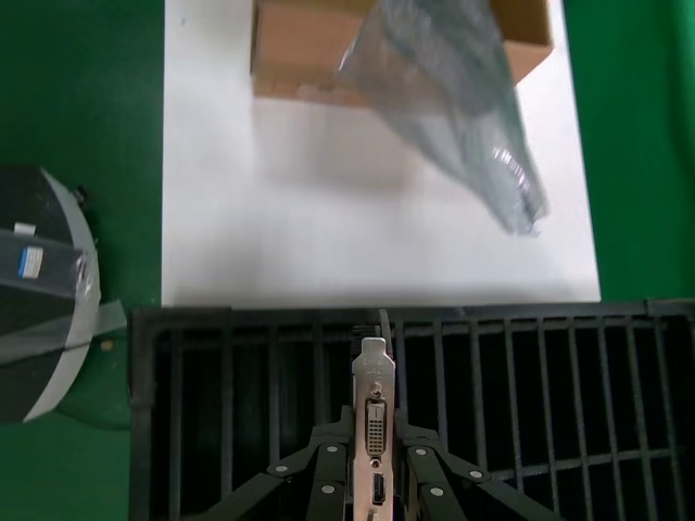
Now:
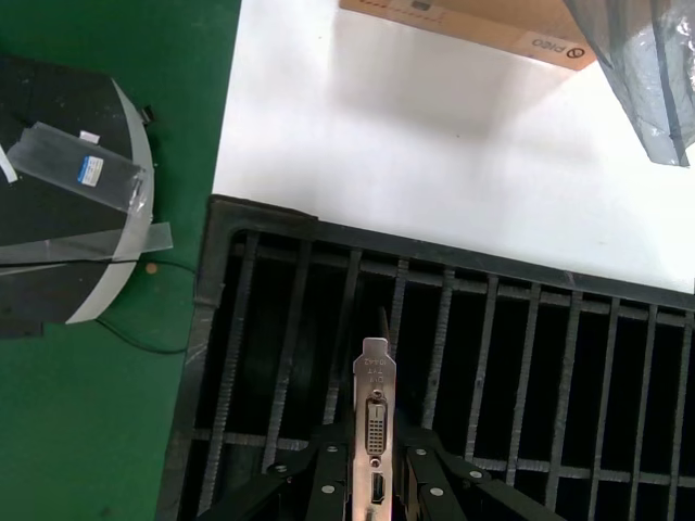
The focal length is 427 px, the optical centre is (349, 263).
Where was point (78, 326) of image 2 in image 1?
[37, 420]
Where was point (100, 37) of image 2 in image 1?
[21, 125]
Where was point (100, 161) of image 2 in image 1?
[39, 251]
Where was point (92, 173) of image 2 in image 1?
[33, 264]
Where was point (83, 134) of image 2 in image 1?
[17, 227]
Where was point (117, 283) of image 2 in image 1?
[73, 368]
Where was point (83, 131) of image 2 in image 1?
[17, 224]
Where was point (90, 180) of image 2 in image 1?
[31, 272]
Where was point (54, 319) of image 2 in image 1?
[11, 420]
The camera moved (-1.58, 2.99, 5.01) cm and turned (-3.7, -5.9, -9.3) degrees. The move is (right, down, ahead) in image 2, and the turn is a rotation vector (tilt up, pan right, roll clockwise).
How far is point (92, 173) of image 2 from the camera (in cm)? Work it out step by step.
In image 1: (33, 264)
Lens distortion: small
Without the rotation = (33, 264) rotated by (3.7, 5.9, 9.3) degrees = (101, 193)
Disparity in y = 193 − 173 = 20 px
Pixels from centre = 193 − 263 = -70 px
Depth = (focal length × move down − pixels from centre × move ahead) / disparity = (427 × 2.99 − (-70) × 5.01) / 20 = (1276.73 − (-350.7)) / 20 = 1627.43 / 20 = 81.4 cm
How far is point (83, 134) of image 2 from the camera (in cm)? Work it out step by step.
In image 1: (17, 227)
Lens distortion: small
Without the rotation = (17, 227) rotated by (3.7, 5.9, 9.3) degrees = (91, 156)
Disparity in y = 156 − 134 = 22 px
Pixels from centre = 156 − 263 = -107 px
Depth = (focal length × move down − pixels from centre × move ahead) / disparity = (427 × 2.99 − (-107) × 5.01) / 22 = (1276.73 − (-536.07)) / 22 = 1812.8 / 22 = 82.4 cm
